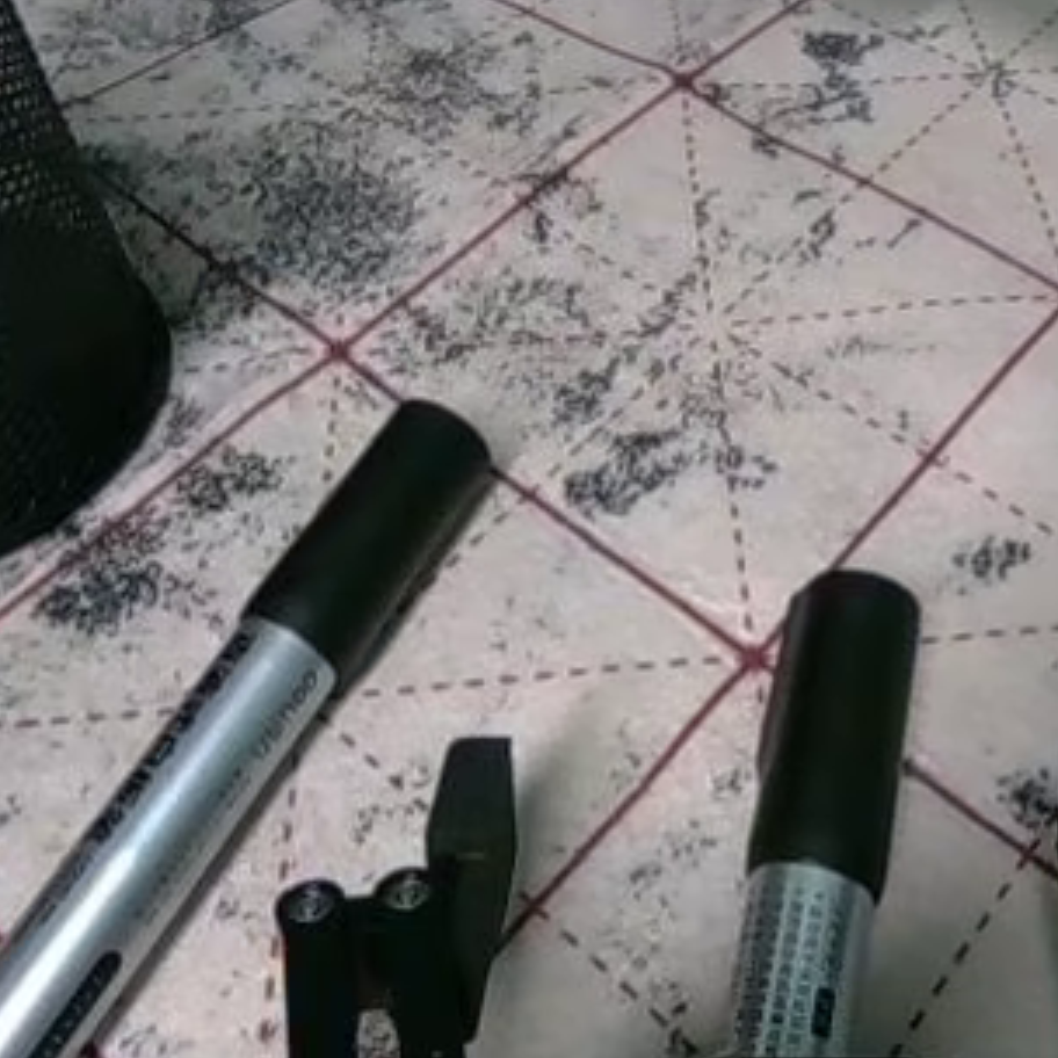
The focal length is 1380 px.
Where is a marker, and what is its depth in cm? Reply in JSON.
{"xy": [367, 555], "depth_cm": 20.9}
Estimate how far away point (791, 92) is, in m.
0.305
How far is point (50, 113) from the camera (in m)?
0.211
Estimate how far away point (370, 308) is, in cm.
26.2
